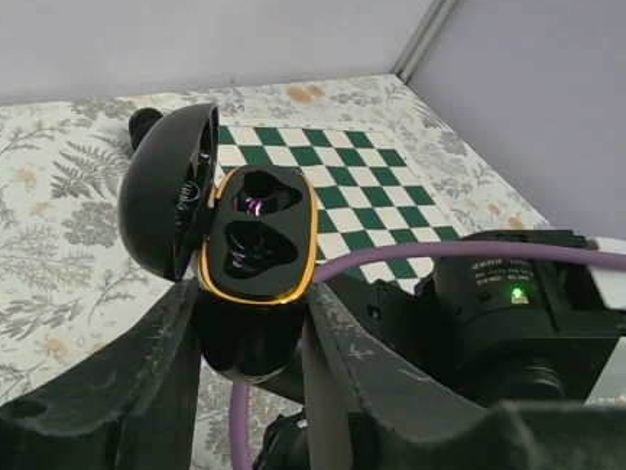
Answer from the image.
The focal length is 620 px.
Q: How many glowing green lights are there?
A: There is one glowing green light.
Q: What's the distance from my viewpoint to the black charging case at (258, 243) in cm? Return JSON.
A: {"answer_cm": 12.6}
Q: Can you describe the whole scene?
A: A dark gripper is holding an open black case with a gold rim above a table with a floral pattern. A green and white checkered board lies on the table behind it, and black robot parts with a purple cable are on the right. Plain pale walls stand behind and beside the table.
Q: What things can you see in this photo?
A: There is an open black case with a gold rim, a green and white checkered board, a floral-patterned table surface, a purple cable, dark gripper fingers and black robot parts.
